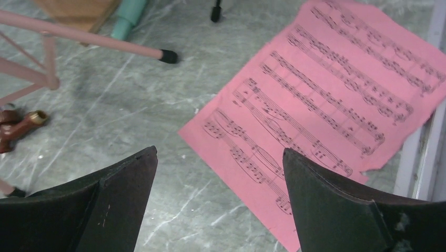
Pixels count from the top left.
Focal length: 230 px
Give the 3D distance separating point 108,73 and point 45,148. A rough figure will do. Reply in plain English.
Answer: About 170mm apart.
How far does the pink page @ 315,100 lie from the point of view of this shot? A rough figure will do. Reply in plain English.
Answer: Close to 294mm.
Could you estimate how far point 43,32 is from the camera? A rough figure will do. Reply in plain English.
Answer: Depth: 244mm.
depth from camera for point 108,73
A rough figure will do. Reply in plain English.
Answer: 384mm.
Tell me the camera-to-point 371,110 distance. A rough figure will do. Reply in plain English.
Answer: Around 275mm.
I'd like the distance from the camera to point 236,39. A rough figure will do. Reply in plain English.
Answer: It's about 337mm away.
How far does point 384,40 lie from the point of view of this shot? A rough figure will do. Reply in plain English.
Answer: The depth is 286mm.
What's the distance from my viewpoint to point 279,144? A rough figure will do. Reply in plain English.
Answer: Maybe 295mm.
